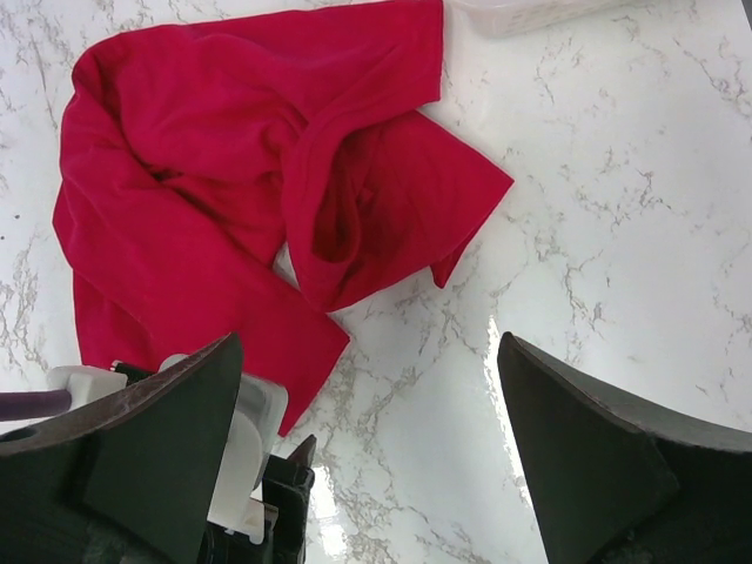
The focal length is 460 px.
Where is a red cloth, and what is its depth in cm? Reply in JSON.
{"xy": [223, 140], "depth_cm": 31.2}
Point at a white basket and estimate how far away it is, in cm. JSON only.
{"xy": [515, 20], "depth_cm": 30.1}
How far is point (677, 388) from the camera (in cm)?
30.6
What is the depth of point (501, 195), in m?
0.312
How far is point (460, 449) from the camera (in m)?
0.326
